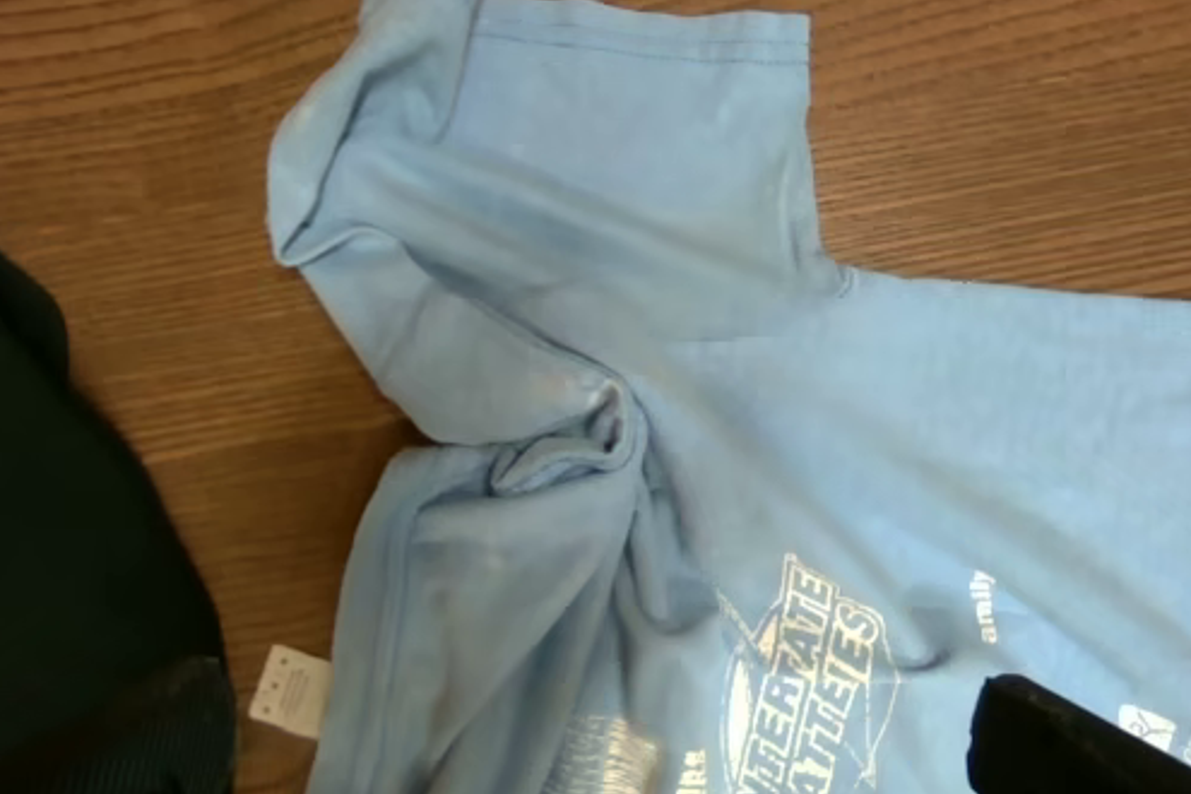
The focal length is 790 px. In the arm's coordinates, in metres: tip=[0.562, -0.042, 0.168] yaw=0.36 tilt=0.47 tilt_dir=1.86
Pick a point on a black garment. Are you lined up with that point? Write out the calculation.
Black garment: pixel (34, 703)
Spot straight below the gripper: (584, 534)
Error right in the image ≈ -0.177 m
Error up in the image ≈ -0.056 m
Image right, in the arm's axes = (cos(yaw), sin(yaw)) = (cos(0.36), sin(0.36)) = (0.936, 0.352)
Image up, in the arm's axes = (-sin(yaw), cos(yaw)) = (-0.352, 0.936)
Move = error right · image right + error up · image up = -0.177 · (0.936, 0.352) + (-0.056) · (-0.352, 0.936) = (-0.146, -0.115) m
Goal = tip + move = (0.562, -0.042) + (-0.146, -0.115) = (0.416, -0.157) m
Distance to move = √((-0.146)² + (-0.115)²) = 0.186 m
Lined up (within 0.02 m)? 0.186 ≥ 0.02, so no
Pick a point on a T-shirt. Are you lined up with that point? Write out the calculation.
T-shirt: pixel (814, 487)
Spot straight below the gripper: (584, 534)
Error right in the image ≈ 0.078 m
Error up in the image ≈ 0.017 m
Image right, in the arm's axes = (cos(yaw), sin(yaw)) = (cos(0.36), sin(0.36)) = (0.936, 0.352)
Image up, in the arm's axes = (-sin(yaw), cos(yaw)) = (-0.352, 0.936)
Move = error right · image right + error up · image up = 0.078 · (0.936, 0.352) + 0.017 · (-0.352, 0.936) = (0.067, 0.043) m
Goal = tip + move = (0.562, -0.042) + (0.067, 0.043) = (0.629, 0.001) m
Distance to move = √(0.067² + 0.043²) = 0.080 m
Lined up (within 0.02 m)? 0.080 ≥ 0.02, so no
